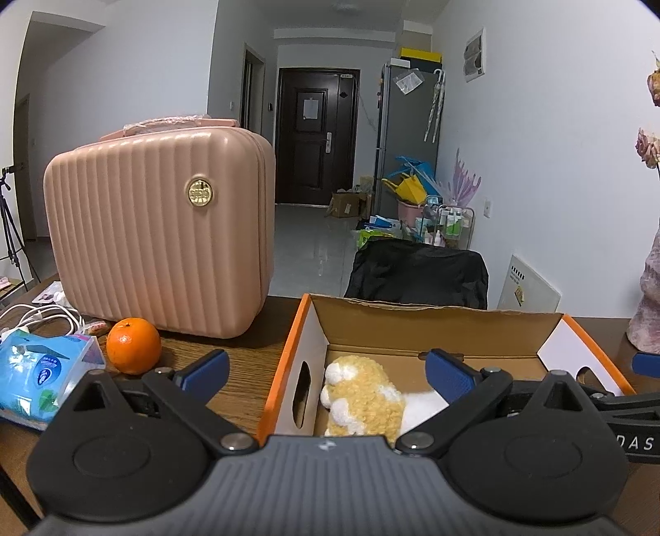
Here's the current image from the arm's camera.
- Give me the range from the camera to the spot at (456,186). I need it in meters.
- Somewhere near 2.049 m.
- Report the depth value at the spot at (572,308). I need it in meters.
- Roughly 0.812 m from the viewpoint.
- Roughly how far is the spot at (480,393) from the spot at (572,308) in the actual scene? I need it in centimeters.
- Straight line: 108.4 cm.
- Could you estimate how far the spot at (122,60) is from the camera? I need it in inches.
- Around 72.3 in.
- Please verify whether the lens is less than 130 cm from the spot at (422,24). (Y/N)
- N.
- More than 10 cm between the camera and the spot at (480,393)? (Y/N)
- N.
